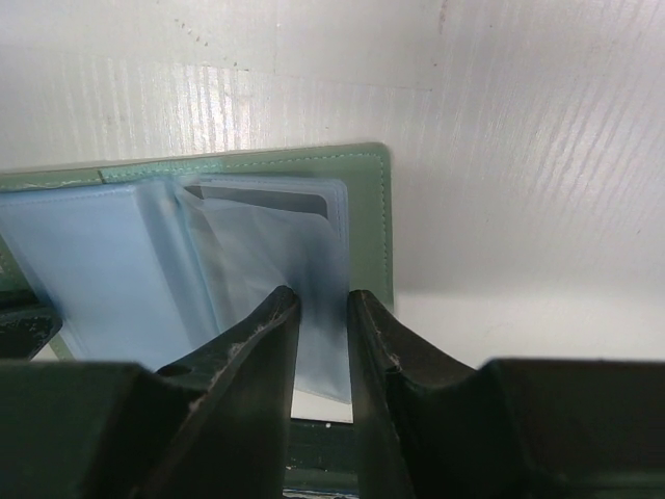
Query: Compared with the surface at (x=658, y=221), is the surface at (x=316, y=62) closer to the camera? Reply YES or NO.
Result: YES
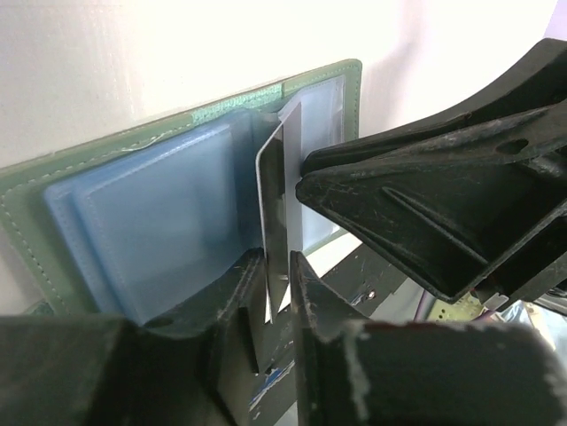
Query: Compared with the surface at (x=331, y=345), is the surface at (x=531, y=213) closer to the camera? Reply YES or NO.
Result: NO
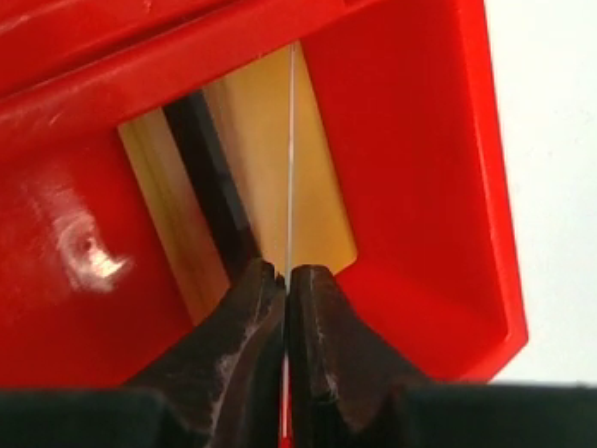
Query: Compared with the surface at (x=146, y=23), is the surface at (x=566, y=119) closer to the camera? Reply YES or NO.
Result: NO
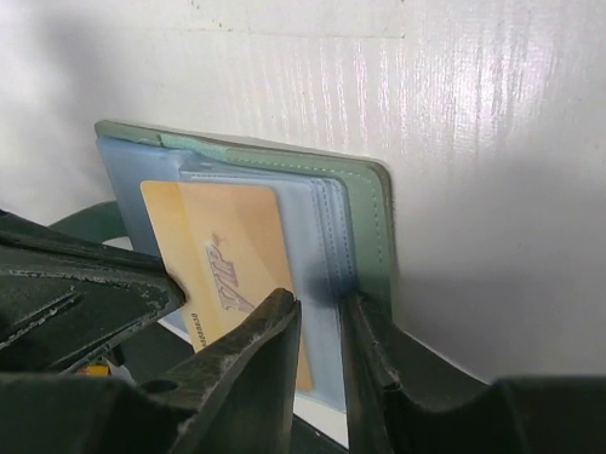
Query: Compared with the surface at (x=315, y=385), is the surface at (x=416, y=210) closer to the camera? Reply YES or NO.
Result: YES
